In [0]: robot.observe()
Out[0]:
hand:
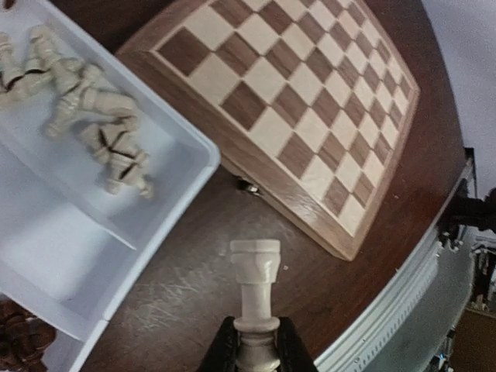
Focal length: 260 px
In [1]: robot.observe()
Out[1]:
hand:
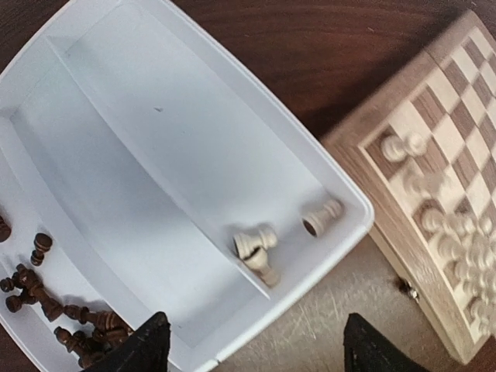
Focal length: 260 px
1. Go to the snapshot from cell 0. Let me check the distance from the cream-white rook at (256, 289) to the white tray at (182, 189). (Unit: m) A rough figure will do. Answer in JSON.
{"value_m": 0.10}
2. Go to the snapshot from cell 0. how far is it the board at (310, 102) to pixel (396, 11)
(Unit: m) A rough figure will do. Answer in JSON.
{"value_m": 0.34}
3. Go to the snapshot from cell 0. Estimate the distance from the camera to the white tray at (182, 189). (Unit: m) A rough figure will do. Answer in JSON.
{"value_m": 0.16}
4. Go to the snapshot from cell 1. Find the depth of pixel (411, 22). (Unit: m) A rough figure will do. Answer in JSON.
{"value_m": 0.19}
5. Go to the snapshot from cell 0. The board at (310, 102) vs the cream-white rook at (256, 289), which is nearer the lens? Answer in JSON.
{"value": "cream-white rook"}
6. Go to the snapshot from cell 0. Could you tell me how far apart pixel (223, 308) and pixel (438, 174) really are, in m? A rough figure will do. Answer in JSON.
{"value_m": 0.46}
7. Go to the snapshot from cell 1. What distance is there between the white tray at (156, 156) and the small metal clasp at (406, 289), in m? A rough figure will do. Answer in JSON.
{"value_m": 0.22}
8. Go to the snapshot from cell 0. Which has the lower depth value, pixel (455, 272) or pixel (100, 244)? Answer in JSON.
{"value": "pixel (100, 244)"}
